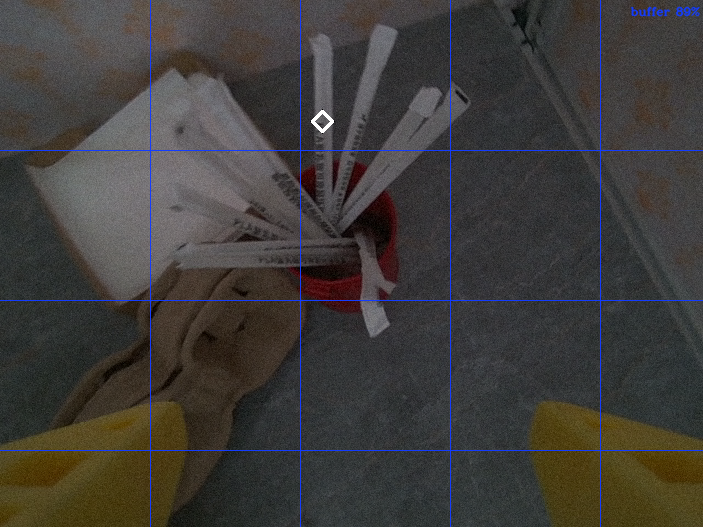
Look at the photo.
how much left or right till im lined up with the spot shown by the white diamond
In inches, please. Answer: 0.9 inches left
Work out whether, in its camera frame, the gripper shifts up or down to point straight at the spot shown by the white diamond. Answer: up
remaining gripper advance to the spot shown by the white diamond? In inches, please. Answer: 9.6 inches
